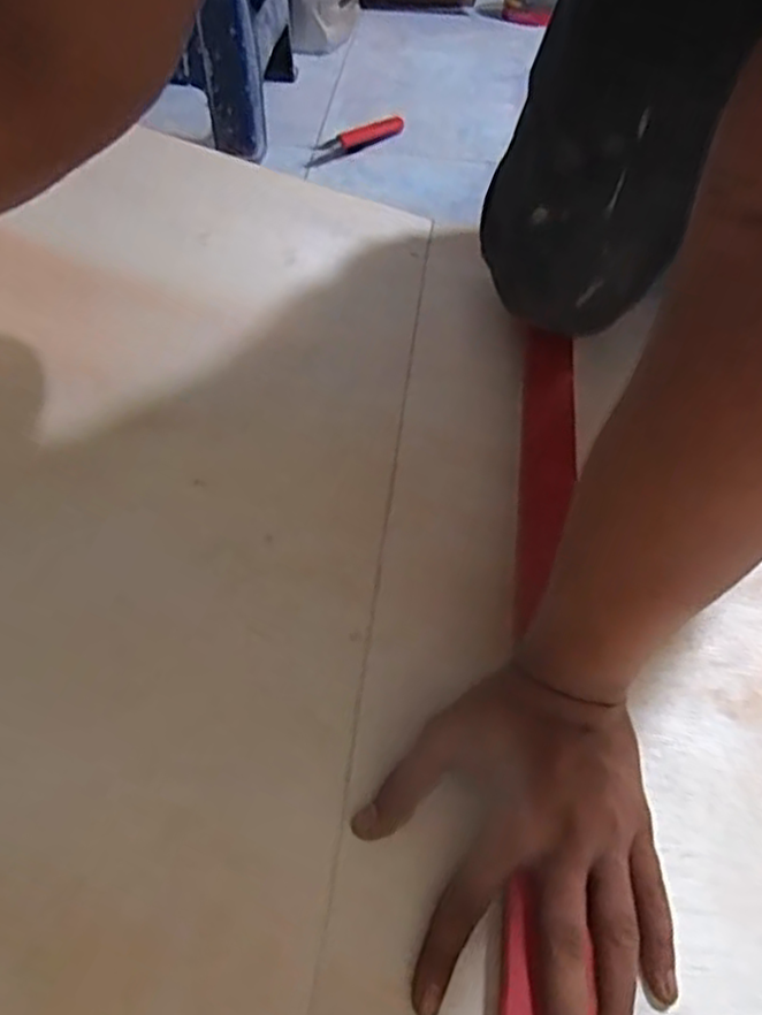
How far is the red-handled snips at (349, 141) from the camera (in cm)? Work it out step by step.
Opposite edges: (306, 164), (404, 127)
True size: about 13.4 cm
Apparent size = sqrt((404 - 306)^2 + (164 - 127)^2) = 105 px
Focal length: about 780 px
Distance = focal length * true size / apparent size = 780 * 13.4 / 105 = 99.5 cm
